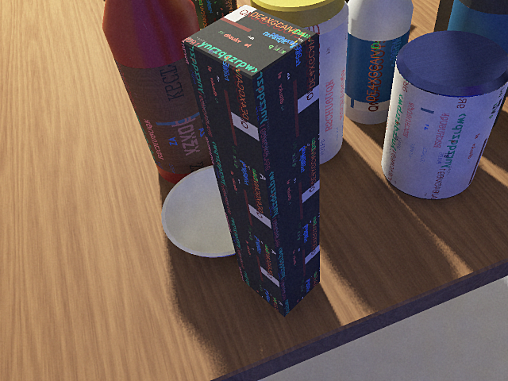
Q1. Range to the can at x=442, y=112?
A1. about 29.6 cm

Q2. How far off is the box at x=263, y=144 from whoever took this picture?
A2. about 19.2 cm

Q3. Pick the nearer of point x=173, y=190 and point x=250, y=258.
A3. point x=250, y=258

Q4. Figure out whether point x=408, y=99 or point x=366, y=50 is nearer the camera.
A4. point x=408, y=99

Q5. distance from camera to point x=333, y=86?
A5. about 34.2 cm

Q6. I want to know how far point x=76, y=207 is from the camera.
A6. about 40.3 cm

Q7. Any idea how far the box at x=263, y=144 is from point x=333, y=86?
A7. about 17.1 cm

